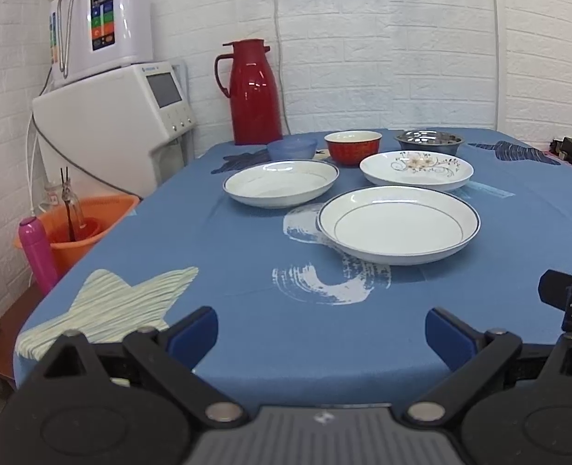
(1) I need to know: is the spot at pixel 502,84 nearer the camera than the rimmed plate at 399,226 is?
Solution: no
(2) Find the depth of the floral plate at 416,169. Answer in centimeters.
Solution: 56.2 centimeters or so.
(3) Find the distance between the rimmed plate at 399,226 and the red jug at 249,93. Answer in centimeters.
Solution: Looks like 64.7 centimeters.
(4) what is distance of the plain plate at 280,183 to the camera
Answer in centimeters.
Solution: Roughly 55.6 centimeters.
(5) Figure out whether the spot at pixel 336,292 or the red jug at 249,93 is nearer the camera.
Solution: Going with the spot at pixel 336,292.
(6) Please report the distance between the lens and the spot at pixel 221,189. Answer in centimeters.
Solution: Its depth is about 59.8 centimeters.
